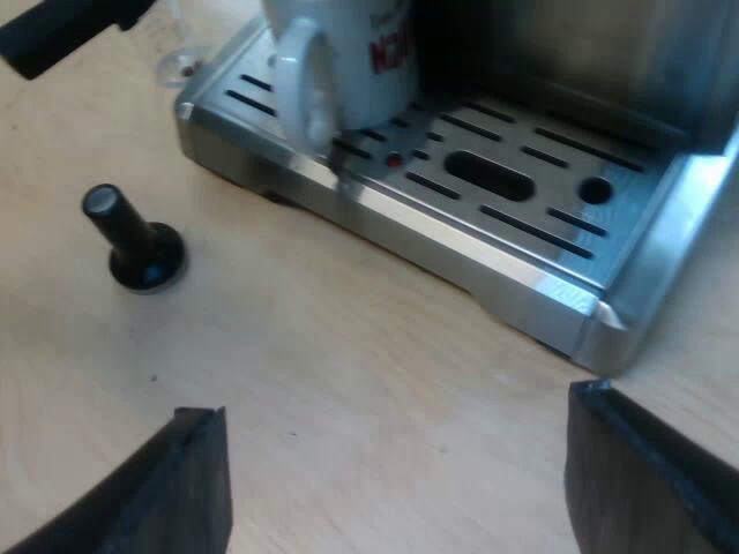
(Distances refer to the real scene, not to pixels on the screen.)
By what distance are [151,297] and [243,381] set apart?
9.1 cm

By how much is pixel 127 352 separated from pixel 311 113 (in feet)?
0.621

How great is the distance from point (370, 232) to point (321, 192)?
0.038 metres

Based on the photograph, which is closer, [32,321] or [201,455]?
[201,455]

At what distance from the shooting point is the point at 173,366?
430mm

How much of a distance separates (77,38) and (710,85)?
11.99 inches

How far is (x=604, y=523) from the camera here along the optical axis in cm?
10.3

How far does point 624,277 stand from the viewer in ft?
1.190

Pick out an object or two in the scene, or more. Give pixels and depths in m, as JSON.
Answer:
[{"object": "tamper", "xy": [133, 242], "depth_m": 0.435}]

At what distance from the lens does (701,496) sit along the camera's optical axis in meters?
0.079

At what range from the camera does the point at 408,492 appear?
0.376 metres

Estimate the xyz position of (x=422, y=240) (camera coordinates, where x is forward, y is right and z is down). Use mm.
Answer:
(401, 24, -28)

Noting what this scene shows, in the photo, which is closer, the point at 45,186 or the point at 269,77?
the point at 269,77

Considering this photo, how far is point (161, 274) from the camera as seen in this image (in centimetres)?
45.3

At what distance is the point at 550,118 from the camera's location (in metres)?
0.420

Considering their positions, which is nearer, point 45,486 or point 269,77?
point 45,486

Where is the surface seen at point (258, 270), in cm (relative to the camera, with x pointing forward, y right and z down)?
(45.8, -7.9, -1.2)

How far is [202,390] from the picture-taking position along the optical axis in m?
0.420
